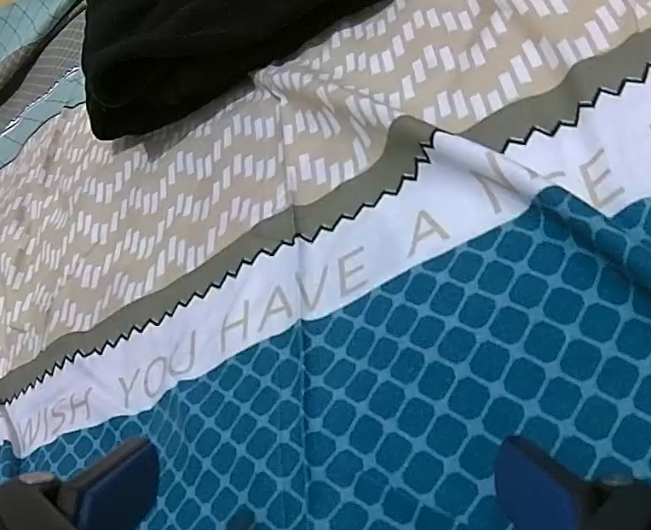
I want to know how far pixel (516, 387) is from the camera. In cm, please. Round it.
About 15 cm
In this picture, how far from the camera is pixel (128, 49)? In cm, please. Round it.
About 34 cm
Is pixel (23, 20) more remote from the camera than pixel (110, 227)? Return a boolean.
True
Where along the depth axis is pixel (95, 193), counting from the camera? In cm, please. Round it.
About 35 cm
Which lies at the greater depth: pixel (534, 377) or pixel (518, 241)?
Pixel (518, 241)
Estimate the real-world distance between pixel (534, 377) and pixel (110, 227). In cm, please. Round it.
About 23 cm
